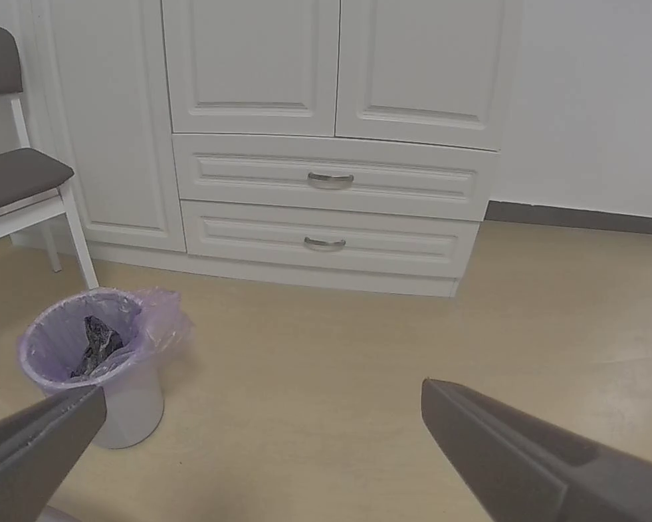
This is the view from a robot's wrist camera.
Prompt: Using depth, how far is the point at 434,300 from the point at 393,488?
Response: The Euclidean distance from the point at 434,300 to the point at 393,488 measures 56.0 centimeters.

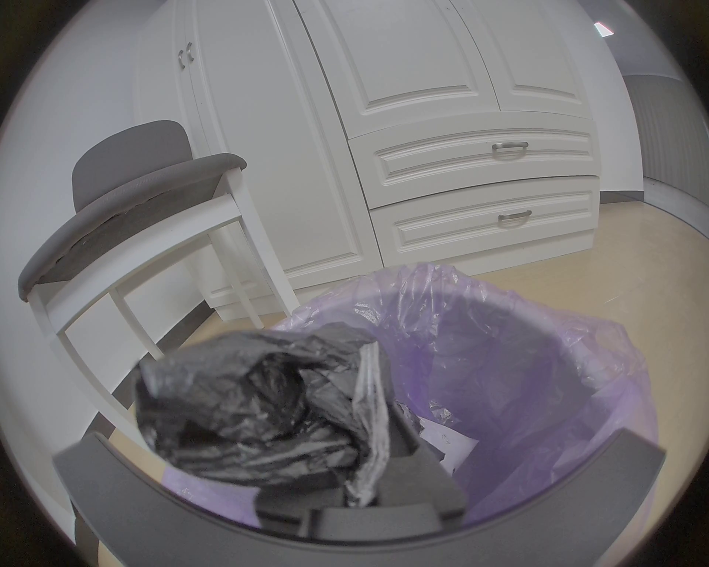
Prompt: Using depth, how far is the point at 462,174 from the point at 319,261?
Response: The Euclidean distance from the point at 462,174 to the point at 319,261 measures 45.9 centimeters.

